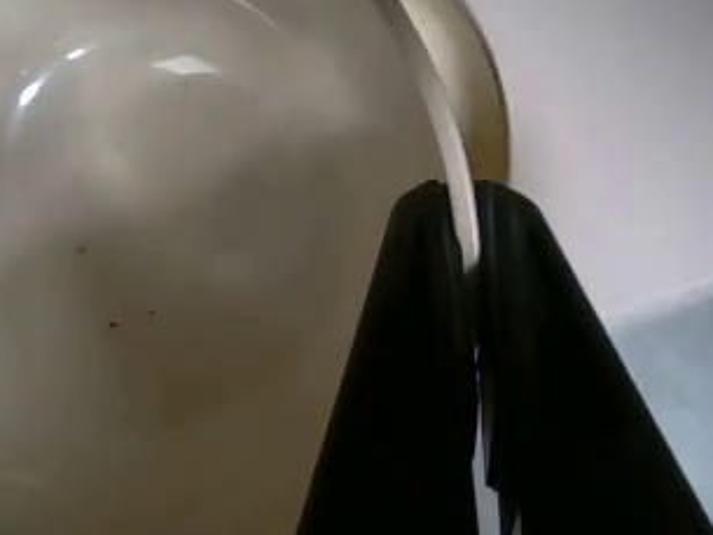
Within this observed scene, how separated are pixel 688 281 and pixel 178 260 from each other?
13.7 centimetres

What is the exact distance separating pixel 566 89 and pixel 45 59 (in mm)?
141

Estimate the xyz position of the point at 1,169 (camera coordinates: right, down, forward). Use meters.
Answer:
(-0.085, -0.024, 0.190)

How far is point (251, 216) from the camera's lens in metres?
0.186

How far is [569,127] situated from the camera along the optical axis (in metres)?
0.222

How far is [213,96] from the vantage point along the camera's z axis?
18.2cm

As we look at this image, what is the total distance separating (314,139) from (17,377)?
0.090m

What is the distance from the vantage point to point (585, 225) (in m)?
0.220

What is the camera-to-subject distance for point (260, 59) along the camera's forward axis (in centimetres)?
17.4

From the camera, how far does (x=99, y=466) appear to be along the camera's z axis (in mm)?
185

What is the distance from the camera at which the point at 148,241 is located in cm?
19.3

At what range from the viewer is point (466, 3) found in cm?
23.3

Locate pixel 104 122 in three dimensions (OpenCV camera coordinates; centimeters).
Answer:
(-6.1, -3.5, 18.9)

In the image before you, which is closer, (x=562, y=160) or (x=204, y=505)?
(x=204, y=505)

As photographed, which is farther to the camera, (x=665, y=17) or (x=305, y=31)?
(x=665, y=17)

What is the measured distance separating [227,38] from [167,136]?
2.9cm

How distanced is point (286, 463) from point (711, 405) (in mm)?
511

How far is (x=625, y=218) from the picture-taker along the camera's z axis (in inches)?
8.51

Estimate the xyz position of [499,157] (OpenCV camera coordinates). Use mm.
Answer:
(43, -34, 231)

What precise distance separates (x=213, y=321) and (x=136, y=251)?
26mm
